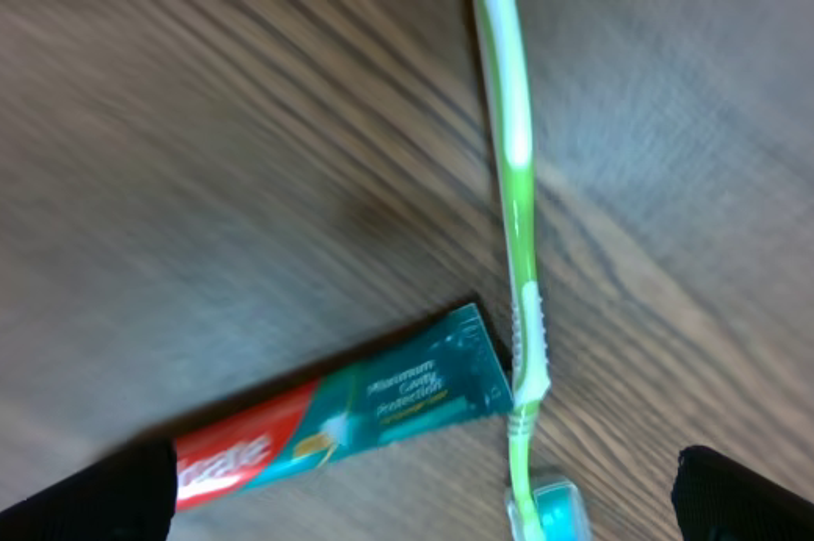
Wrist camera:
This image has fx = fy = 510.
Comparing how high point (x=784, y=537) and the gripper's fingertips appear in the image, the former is lower.
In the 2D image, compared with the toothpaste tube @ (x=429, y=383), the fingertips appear lower.
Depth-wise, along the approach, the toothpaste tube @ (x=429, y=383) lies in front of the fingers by 4.7 cm.
